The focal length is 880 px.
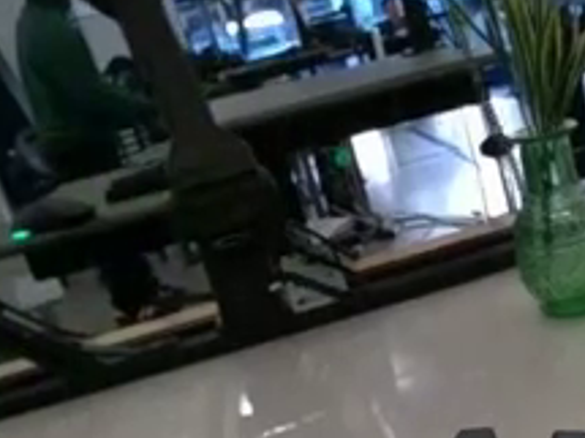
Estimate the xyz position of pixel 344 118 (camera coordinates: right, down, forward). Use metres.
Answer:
(0.077, -0.139, 1.251)

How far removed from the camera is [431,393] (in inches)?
21.97

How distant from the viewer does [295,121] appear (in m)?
1.246

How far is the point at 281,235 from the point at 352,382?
19.5 centimetres

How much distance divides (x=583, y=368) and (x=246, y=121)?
79.1cm

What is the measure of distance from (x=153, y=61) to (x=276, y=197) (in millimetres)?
147

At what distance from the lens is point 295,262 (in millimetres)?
837

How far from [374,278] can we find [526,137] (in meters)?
0.253

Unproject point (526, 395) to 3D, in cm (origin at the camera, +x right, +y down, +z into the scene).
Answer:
(14.3, 10.8, 51.3)

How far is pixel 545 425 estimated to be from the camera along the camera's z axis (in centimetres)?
47.2

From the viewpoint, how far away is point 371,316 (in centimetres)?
73.2

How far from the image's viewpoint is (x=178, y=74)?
0.757m

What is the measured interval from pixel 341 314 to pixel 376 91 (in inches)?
22.02

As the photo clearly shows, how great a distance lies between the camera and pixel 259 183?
74.5 centimetres

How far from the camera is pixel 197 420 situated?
0.631 metres

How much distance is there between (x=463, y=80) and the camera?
1270 millimetres

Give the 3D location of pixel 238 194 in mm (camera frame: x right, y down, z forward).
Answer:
(-41, -19, 740)
